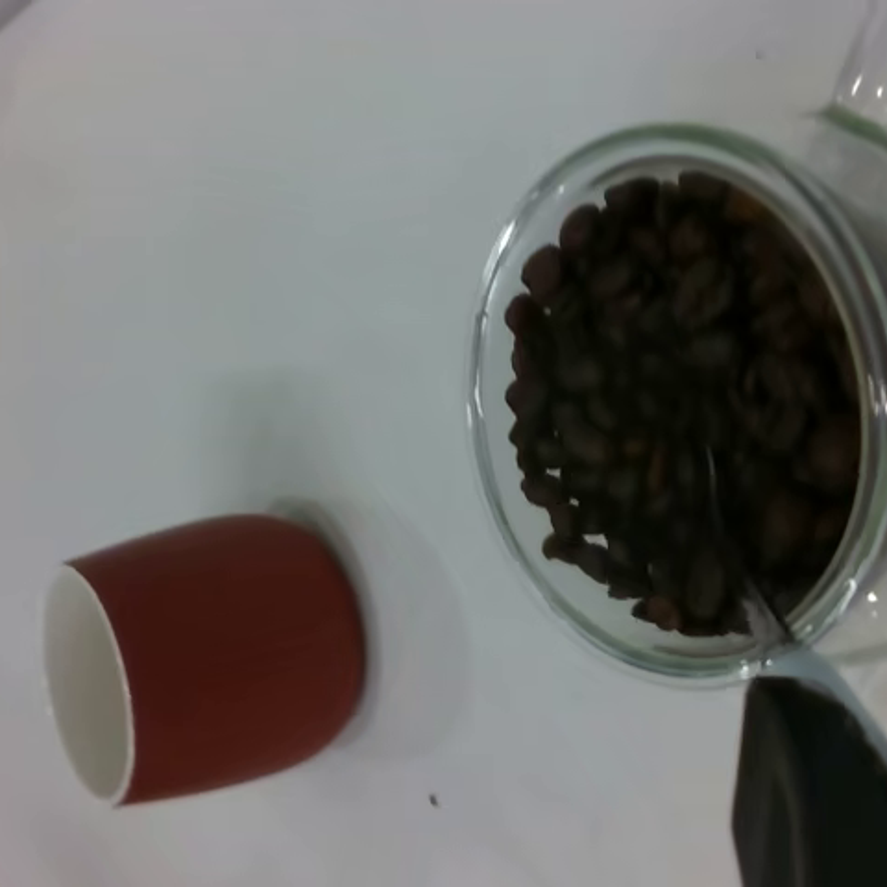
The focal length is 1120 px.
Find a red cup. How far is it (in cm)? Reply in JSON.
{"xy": [206, 642], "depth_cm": 35.2}
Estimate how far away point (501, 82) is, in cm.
30.6
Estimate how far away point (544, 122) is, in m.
0.29
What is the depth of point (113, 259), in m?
0.52
